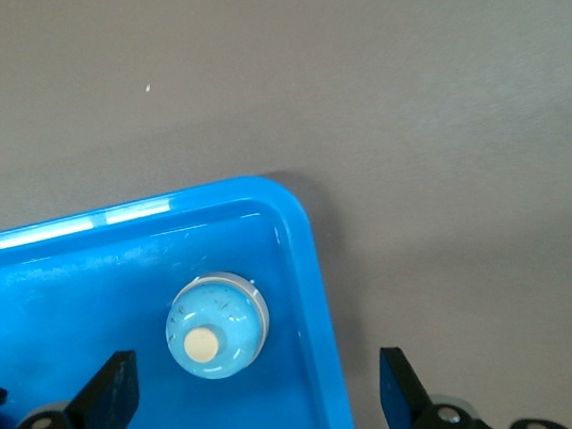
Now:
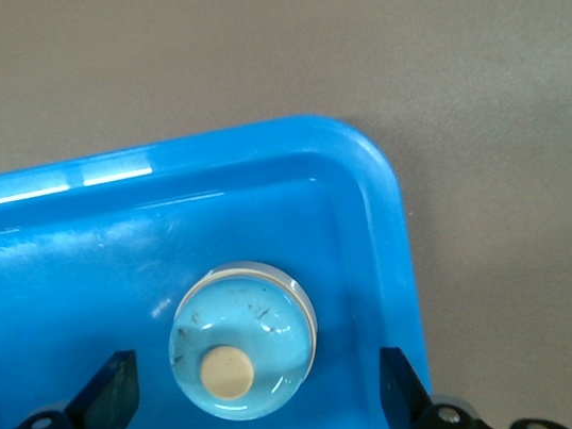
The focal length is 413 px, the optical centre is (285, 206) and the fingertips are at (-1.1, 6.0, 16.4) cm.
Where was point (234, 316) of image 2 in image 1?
[206, 308]
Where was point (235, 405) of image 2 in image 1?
[208, 367]
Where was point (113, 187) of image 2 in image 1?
[125, 226]
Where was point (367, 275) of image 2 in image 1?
[295, 281]
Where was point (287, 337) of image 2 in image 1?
[243, 322]
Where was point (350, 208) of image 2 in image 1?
[284, 234]
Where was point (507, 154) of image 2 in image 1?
[391, 190]
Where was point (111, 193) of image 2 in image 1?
[124, 229]
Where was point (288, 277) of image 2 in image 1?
[246, 281]
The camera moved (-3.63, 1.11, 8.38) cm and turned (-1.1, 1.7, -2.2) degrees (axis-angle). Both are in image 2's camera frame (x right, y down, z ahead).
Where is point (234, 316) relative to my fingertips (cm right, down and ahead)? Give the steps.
In image 1: (206, 308)
Lens distortion: small
Corrected for the turn = (206, 308) rotated by (1.1, -1.7, 2.2) degrees = (190, 297)
Parallax in x = 190 − 234 = -44 px
Pixels from centre = 190 − 285 = -95 px
Depth = (focal length × move right − pixels from centre × move ahead) / parallax = (413 × (-3.63) − (-95) × 8.38) / (-44) = (-1499.19 − (-796.1)) / (-44) = -703.09 / (-44) = 16.0 cm
Right of the camera = (x − centre x) × depth / focal length = (234 − 285) × 16.0 / 413 = -2.0 cm
Down from the camera = (y − centre y) × depth / focal length = (316 − 206) × 16.0 / 413 = 4.3 cm
Offset = (right, down, depth) − fingertips = (-2.0, 4.3, 16.0) − (-1.1, 6.0, 16.4) = (-0.9, -1.7, -0.4) cm
Between the fingers? maybe
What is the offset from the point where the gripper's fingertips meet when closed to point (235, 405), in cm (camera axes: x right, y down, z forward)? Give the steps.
In image 1: (208, 367)
Lens distortion: small
Corrected for the turn = (208, 367) rotated by (1.1, -1.7, 2.2) degrees = (190, 356)
Parallax in y = 356 − 405 = -49 px
Pixels from centre = 356 − 206 = 150 px
Depth = (focal length × move down − pixels from centre × move ahead) / parallax = (413 × 1.11 − 150 × 8.38) / (-49) = (458.43 − 1257) / (-49) = -798.57 / (-49) = 16.3 cm
Right of the camera = (x − centre x) × depth / focal length = (235 − 285) × 16.3 / 413 = -2.0 cm
Down from the camera = (y − centre y) × depth / focal length = (405 − 206) × 16.3 / 413 = 7.9 cm
Offset = (right, down, depth) − fingertips = (-2.0, 7.9, 16.3) − (-1.1, 6.0, 16.4) = (-0.9, 1.9, -0.1) cm
Between the fingers? no
